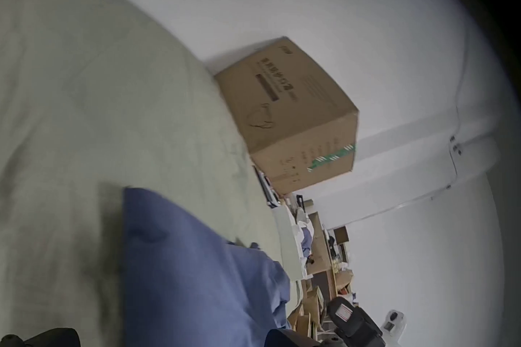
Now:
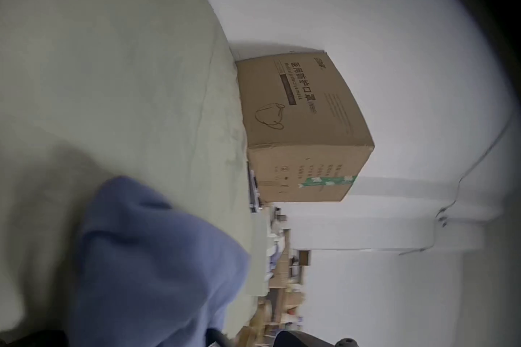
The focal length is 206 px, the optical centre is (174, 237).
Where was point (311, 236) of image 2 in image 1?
[341, 211]
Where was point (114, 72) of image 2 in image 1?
[142, 156]
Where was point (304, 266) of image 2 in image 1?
[345, 243]
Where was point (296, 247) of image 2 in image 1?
[331, 226]
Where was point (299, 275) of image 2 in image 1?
[342, 253]
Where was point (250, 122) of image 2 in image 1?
[245, 129]
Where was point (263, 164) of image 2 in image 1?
[269, 162]
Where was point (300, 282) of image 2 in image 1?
[345, 260]
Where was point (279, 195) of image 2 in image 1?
[294, 184]
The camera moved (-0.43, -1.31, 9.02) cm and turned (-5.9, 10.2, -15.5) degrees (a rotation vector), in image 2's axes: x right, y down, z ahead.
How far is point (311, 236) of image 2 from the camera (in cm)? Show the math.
Match in image 1: (341, 211)
Lens distortion: too large to triangulate
Depth ~ 260.9 cm
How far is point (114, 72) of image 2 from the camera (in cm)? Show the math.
Match in image 1: (142, 156)
Lens distortion: too large to triangulate
Depth ~ 9.8 cm
